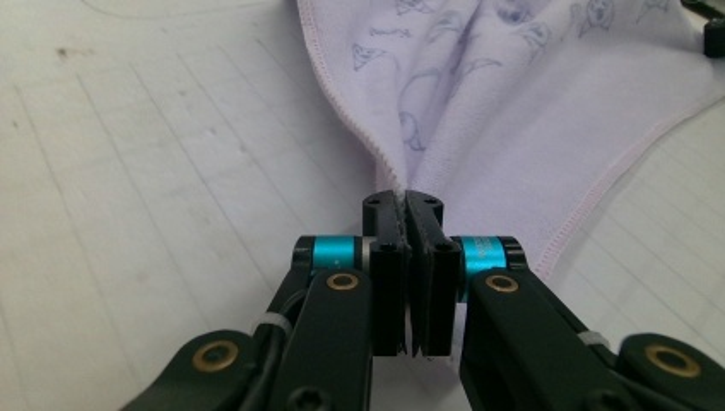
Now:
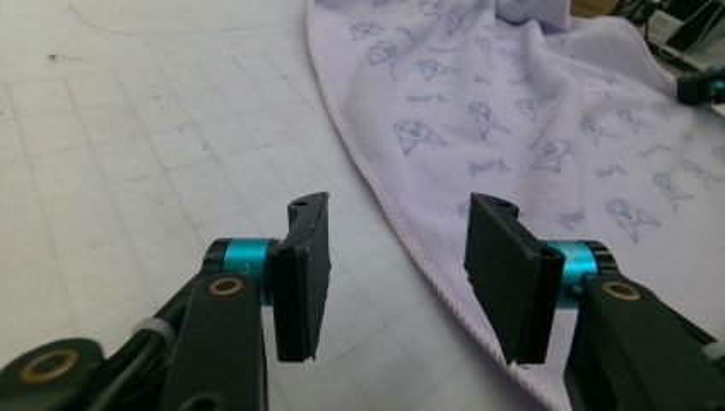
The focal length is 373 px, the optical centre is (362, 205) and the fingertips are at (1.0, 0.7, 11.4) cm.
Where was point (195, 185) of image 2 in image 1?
[240, 196]
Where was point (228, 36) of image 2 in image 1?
[249, 14]
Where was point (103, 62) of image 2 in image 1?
[118, 54]
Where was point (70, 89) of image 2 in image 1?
[87, 90]
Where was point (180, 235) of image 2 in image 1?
[232, 259]
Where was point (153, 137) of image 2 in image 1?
[185, 142]
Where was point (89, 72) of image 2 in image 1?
[105, 68]
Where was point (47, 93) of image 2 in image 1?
[62, 96]
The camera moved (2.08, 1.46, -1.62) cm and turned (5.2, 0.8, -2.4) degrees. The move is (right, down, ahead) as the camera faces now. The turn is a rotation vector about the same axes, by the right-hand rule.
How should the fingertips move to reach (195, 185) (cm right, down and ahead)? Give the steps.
Same point in image 1: (240, 196)
Lens distortion: small
With the camera's turn undone = (240, 196) rotated by (-5.2, -0.8, 2.4) degrees = (234, 225)
Parallax in y = 225 - 185 = 40 px
Pixels from centre = 225 - 205 = 20 px
Depth = (focal length * move down - pixels from centre * move ahead) / parallax = (373 * 1.46 - 20 * (-1.62)) / 40 = (544.58 - (-32.4)) / 40 = 576.98 / 40 = 14.4 cm
Right of the camera = (x - centre x) * depth / focal length = (195 - 362) * 14.4 / 373 = -6.4 cm
Down from the camera = (y - centre y) * depth / focal length = (185 - 205) * 14.4 / 373 = -0.8 cm
From the fingertips = (right, down, depth) - fingertips = (-6.4, -0.8, 14.4) - (1.0, 0.7, 11.4) = (-7.4, -1.5, 3.0) cm
Between the fingers? no
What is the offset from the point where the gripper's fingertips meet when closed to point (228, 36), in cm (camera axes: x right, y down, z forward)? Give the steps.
Same point in image 1: (249, 14)
Lens distortion: small
With the camera's turn undone = (249, 14) rotated by (-5.2, -0.8, 2.4) degrees = (255, 50)
Parallax in x = 255 - 228 = 27 px
Pixels from centre = 255 - 362 = -107 px
Depth = (focal length * move right - pixels from centre * move ahead) / parallax = (373 * 2.08 - (-107) * (-1.62)) / 27 = (775.84 - 173.34) / 27 = 602.5 / 27 = 22.3 cm
Right of the camera = (x - centre x) * depth / focal length = (228 - 362) * 22.3 / 373 = -8.0 cm
Down from the camera = (y - centre y) * depth / focal length = (36 - 205) * 22.3 / 373 = -10.1 cm
From the fingertips = (right, down, depth) - fingertips = (-8.0, -10.1, 22.3) - (1.0, 0.7, 11.4) = (-9.0, -10.8, 10.9) cm
Between the fingers? no
